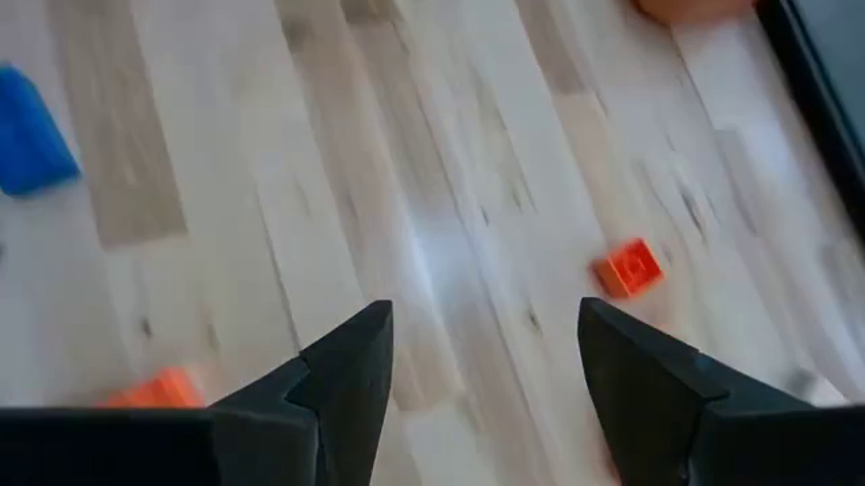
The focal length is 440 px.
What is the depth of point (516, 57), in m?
0.330
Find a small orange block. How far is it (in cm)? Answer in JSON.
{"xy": [630, 267], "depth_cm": 29.6}
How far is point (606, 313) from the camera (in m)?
0.094
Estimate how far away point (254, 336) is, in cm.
25.8
